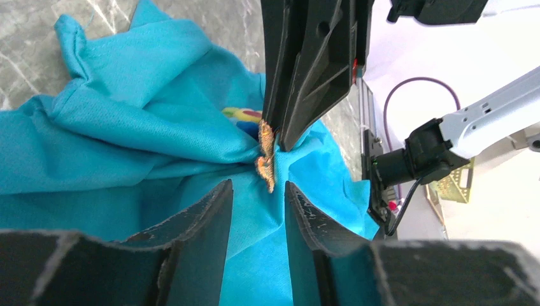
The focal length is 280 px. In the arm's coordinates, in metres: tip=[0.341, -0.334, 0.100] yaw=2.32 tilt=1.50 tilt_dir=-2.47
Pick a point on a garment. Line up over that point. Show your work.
Garment: pixel (118, 149)
Spot straight below the gripper: (185, 220)
Gap right in the image ~ -0.060 m
Gap up in the image ~ 0.023 m
Image right, in the arm's axes = (cos(yaw), sin(yaw)) = (cos(2.32), sin(2.32)) = (-0.681, 0.732)
Image up, in the arm's axes = (-sin(yaw), cos(yaw)) = (-0.732, -0.681)
Move = gap right * image right + gap up * image up = -0.060 * (-0.681, 0.732) + 0.023 * (-0.732, -0.681) = (0.024, -0.060) m
Goal = tip + move = (0.341, -0.334) + (0.024, -0.060) = (0.365, -0.394) m
Distance to move = sqrt(0.024**2 + (-0.060)**2) = 0.065 m
Already lined up (within 0.02 m)? 0.065 >= 0.02, so no
